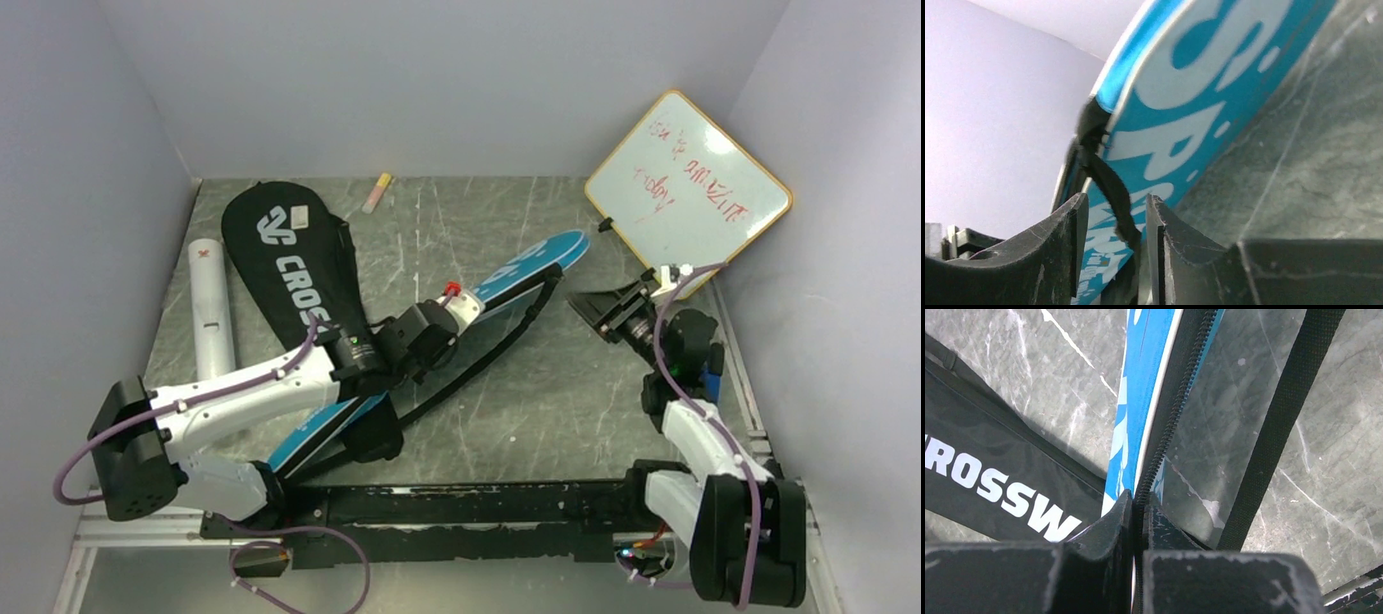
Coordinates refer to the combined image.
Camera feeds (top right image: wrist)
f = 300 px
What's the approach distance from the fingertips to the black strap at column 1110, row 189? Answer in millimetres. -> 24 millimetres
